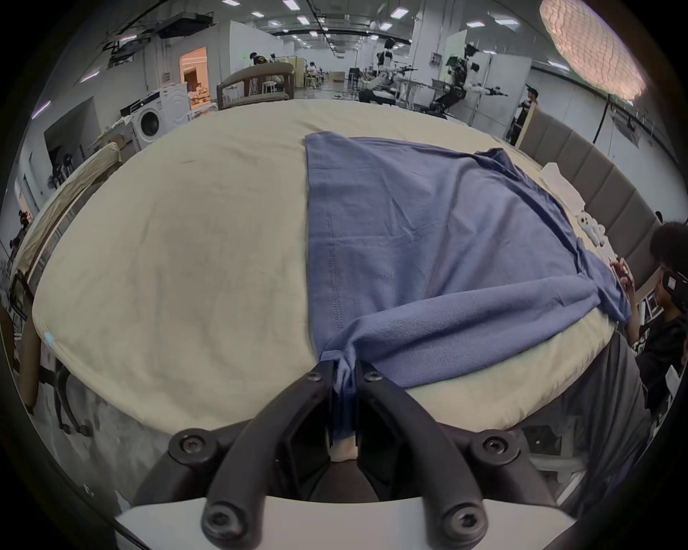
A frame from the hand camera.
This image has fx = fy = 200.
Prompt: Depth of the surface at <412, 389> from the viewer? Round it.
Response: The camera is 12 centimeters from the surface at <412, 389>.

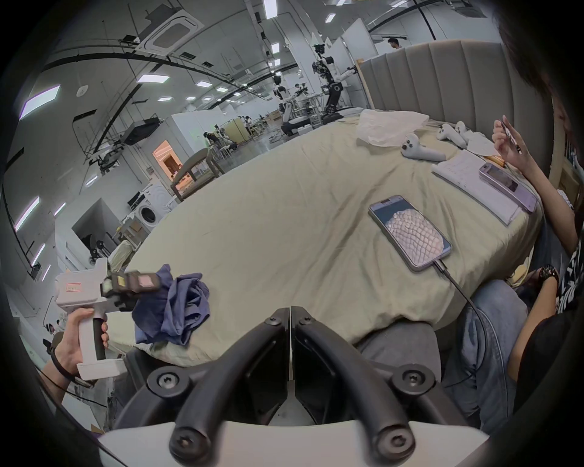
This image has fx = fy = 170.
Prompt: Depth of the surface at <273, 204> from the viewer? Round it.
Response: The camera is 46 centimeters from the surface at <273, 204>.

